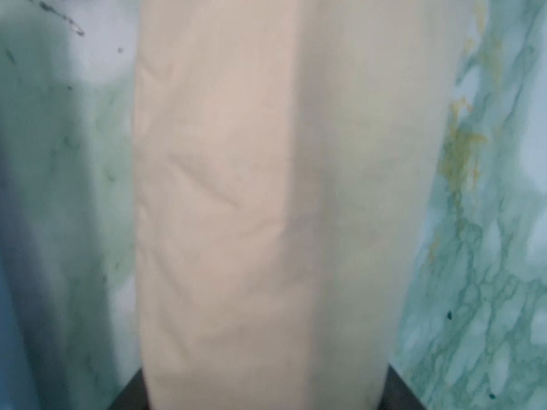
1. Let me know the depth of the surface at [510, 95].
From the viewpoint of this photo, the surface at [510, 95] is 4.5 in away.
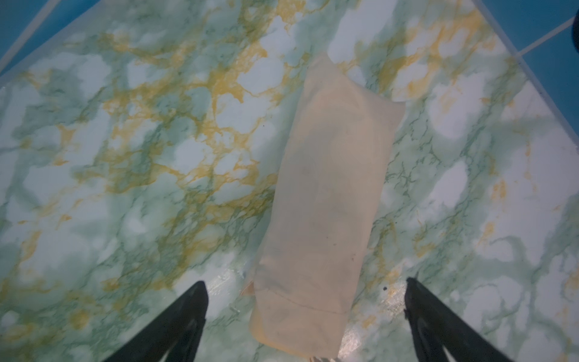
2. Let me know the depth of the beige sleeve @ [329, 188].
From the viewpoint of this photo, the beige sleeve @ [329, 188] is 5.0 in away.
